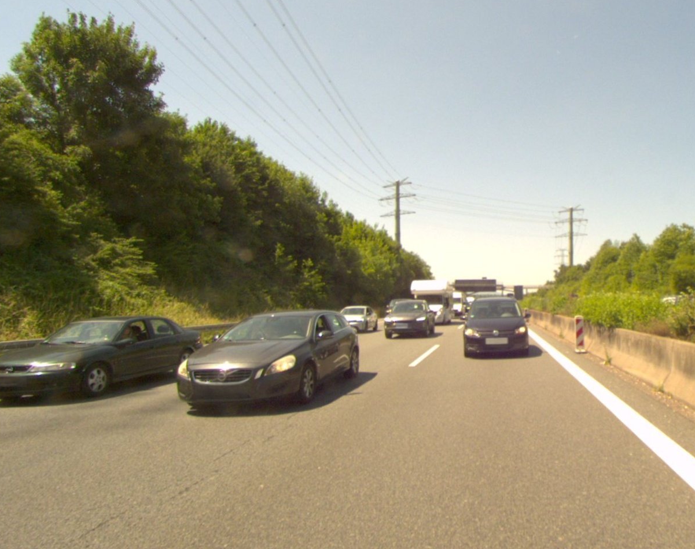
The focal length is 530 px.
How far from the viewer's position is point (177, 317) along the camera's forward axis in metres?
29.2

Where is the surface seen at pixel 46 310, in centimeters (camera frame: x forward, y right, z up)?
(2337, -1032, -145)

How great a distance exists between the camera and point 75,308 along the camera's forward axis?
2498cm

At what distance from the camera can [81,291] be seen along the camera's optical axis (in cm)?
2633

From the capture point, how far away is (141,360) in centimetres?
1202

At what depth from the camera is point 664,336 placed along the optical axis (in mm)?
8066

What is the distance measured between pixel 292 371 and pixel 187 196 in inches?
1333

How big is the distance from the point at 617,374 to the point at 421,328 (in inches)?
509

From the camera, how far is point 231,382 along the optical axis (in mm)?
7937

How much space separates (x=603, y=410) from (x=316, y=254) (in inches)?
2018

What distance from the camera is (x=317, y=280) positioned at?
51680mm

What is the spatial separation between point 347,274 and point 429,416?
52.9m

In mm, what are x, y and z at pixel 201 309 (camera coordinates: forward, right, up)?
(31555, -7121, -1944)

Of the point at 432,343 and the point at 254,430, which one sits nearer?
the point at 254,430

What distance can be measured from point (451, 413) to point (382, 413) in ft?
3.39

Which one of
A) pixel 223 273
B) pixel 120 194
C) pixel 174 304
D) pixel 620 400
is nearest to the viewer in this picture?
pixel 620 400

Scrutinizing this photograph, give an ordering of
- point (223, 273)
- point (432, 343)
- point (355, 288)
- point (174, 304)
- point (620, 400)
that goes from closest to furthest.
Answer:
point (620, 400)
point (432, 343)
point (174, 304)
point (223, 273)
point (355, 288)

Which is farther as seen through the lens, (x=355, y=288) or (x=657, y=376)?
(x=355, y=288)

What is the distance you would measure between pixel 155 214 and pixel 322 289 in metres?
19.4

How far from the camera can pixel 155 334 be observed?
1339 centimetres

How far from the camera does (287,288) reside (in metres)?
48.8

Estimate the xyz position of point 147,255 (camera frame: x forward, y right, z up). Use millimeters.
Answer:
(35658, -10786, 959)
